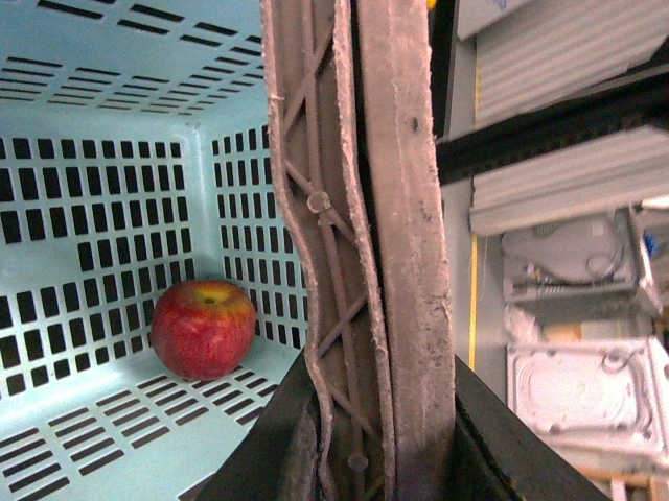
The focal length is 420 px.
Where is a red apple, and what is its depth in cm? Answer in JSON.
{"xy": [205, 330], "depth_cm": 29.3}
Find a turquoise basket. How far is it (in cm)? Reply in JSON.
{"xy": [93, 209], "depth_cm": 30.1}
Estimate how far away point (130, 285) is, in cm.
32.5
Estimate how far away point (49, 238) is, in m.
0.280
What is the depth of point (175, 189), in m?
0.347
